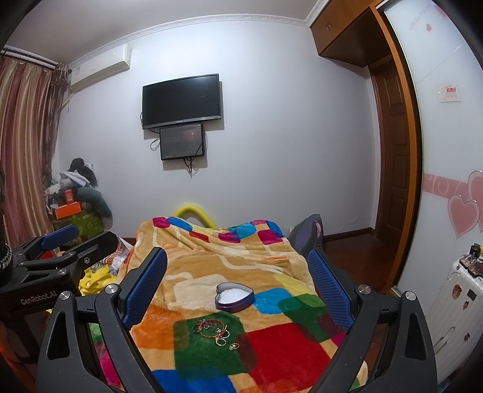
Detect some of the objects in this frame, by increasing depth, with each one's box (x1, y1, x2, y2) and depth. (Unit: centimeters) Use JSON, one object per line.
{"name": "colorful blanket", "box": [118, 217, 344, 393], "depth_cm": 27.5}
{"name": "heart-shaped box", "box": [215, 282, 255, 313], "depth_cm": 38.5}
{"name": "yellow plastic bag", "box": [79, 265, 116, 296], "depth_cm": 52.2}
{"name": "black television", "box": [142, 74, 221, 129], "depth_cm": 142.1}
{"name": "dark backpack", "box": [287, 214, 323, 259], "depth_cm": 151.7}

